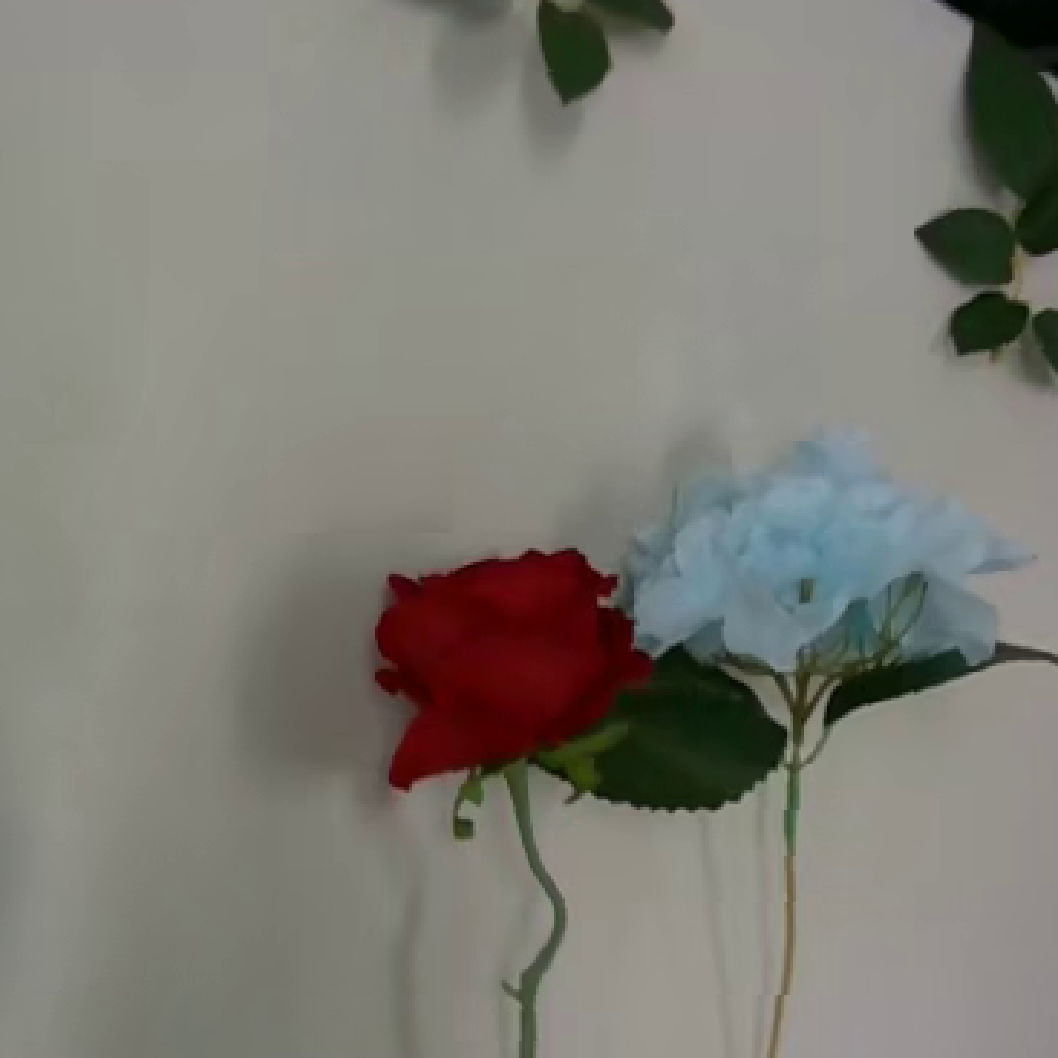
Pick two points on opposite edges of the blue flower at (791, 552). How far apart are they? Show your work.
Actual size ≈ 13.3 cm
Endpoints: (628, 560), (1011, 543)
Apparent size = √((1011 - 628)² + (560 - 543)²) = 383 px
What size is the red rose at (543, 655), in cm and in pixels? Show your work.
Actual size ≈ 8.3 cm
Endpoints: (384, 685), (634, 638)
Apparent size = √((634 - 384)² + (685 - 638)²) = 254 px
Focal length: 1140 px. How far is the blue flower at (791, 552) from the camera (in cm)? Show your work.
Depth = focal length · actual size / apparent size = 1140 · 13.3 / 383 = 39.6 cm
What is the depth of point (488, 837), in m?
0.41
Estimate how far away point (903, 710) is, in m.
0.51
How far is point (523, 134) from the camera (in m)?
0.39
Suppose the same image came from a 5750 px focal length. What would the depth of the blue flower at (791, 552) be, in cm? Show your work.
Depth = focal length · actual size / apparent size = 5750 · 13.3 / 383 = 199.7 cm
